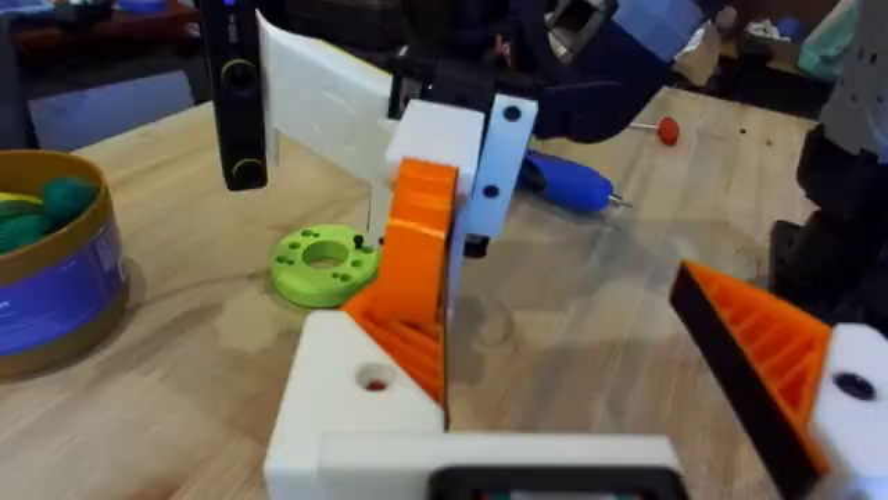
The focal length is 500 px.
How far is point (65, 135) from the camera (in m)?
1.29
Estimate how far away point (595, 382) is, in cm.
35.9
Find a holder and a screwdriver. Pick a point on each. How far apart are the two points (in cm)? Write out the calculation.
Holder: at (294, 278), depth ≈ 39.1 cm
Screwdriver: at (568, 179), depth ≈ 51.5 cm
Difference in the image plane ≈ 26.1 cm
Depth difference = 51.5 - 39.1 = 12.4 cm
Distance = √(difference in the image plane² + depth difference²) = √(26.1² + 12.4²) = 28.9 cm
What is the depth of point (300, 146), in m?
0.60
